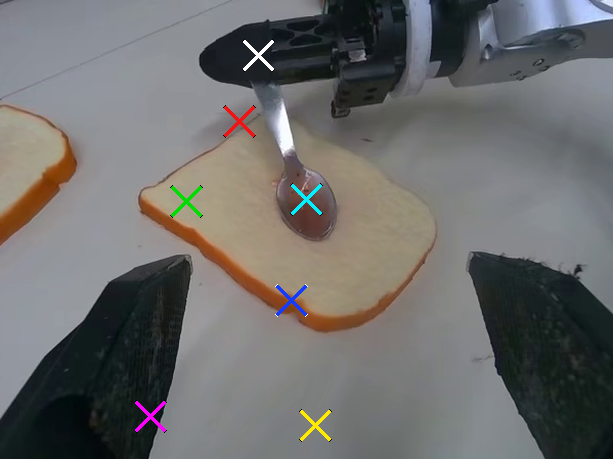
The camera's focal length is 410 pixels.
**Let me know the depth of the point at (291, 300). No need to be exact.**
around 19 cm

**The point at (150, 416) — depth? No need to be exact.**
around 7 cm

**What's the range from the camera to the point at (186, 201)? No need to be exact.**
around 23 cm

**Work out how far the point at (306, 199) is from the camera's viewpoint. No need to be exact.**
around 23 cm

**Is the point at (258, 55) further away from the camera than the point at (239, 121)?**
no

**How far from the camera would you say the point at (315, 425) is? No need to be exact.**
around 16 cm

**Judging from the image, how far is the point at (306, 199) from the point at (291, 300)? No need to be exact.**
around 6 cm

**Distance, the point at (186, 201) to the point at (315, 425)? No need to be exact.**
around 14 cm

